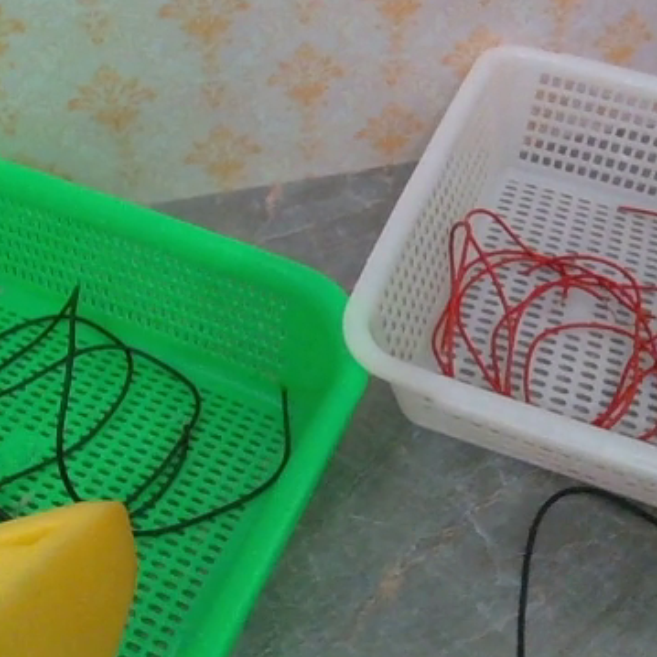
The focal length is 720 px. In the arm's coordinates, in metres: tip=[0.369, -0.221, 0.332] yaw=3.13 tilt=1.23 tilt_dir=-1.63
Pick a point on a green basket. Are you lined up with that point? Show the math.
Green basket: pixel (306, 308)
Going straight down, the gripper lands: below the picture
Gap right in the picture ≈ -0.034 m
Gap up in the picture ≈ 0.232 m
Picture right, in the arm's axes = (cos(yaw), sin(yaw)) = (cos(3.13), sin(3.13)) = (-1.000, 0.012)
Picture up, in the arm's axes = (-sin(yaw), cos(yaw)) = (-0.012, -1.000)
Move = gap right * picture right + gap up * picture up = -0.034 * (-1.000, 0.012) + 0.232 * (-0.012, -1.000) = (0.031, -0.232) m
Target = tip + move = (0.369, -0.221) + (0.031, -0.232) = (0.400, -0.453) m
Length of the move = sqrt(0.031^2 + (-0.232)^2) = 0.234 m
Lined up (within 0.02 m)? 0.234 >= 0.02, so no
